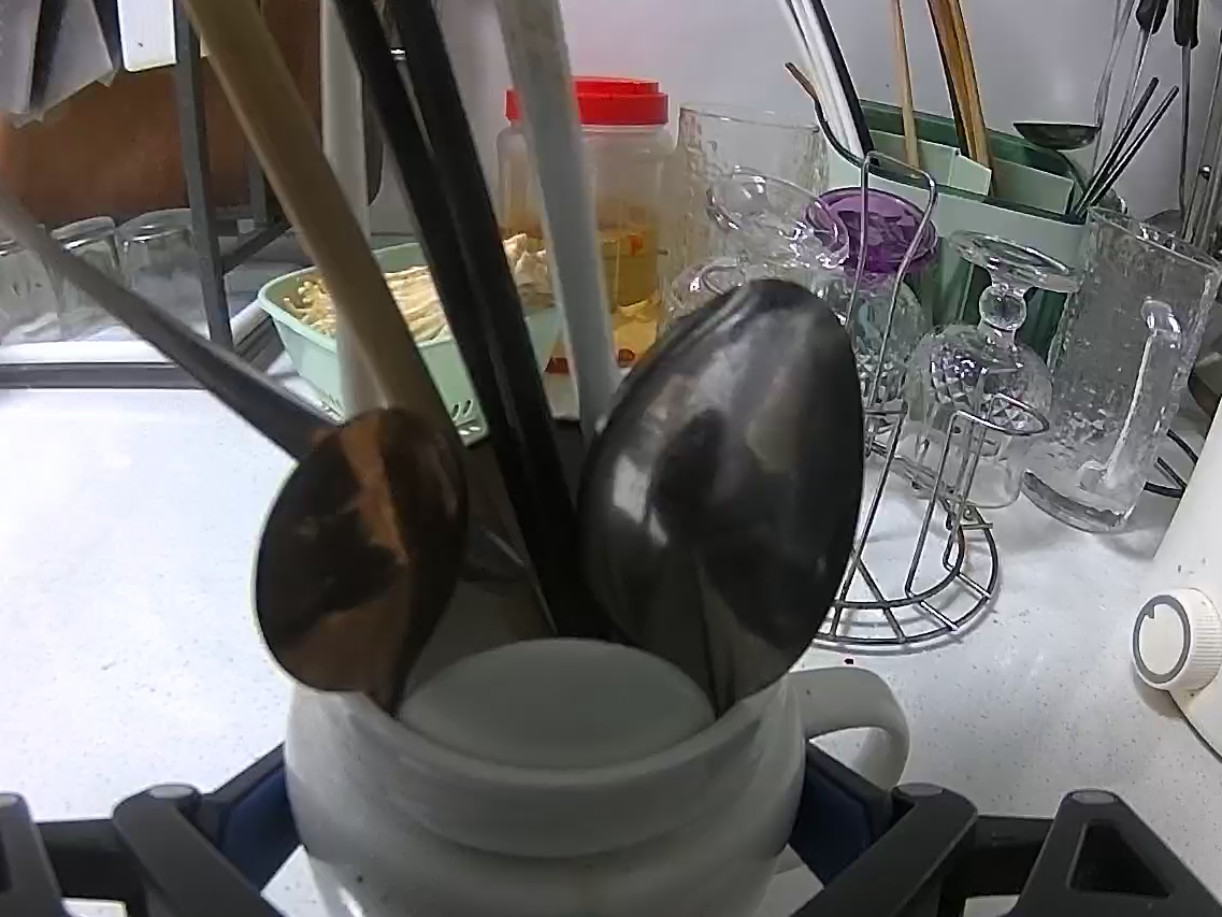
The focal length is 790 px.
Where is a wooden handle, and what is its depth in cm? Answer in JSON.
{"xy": [904, 81], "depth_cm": 35.2}
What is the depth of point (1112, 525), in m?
0.336
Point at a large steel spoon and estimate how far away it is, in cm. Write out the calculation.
Location: (719, 493)
Edge pixels: (606, 426), (852, 544)
Span in the image = √((852 − 606)² + (544 − 426)²) = 273 px
True span ≈ 2.9 cm
Depth = focal length × true span ÷ span in the image = 790 × 2.9 ÷ 273 = 8.4 cm
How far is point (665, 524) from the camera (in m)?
0.081
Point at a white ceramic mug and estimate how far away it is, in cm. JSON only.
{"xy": [445, 858], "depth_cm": 8.4}
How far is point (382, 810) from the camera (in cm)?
8.5
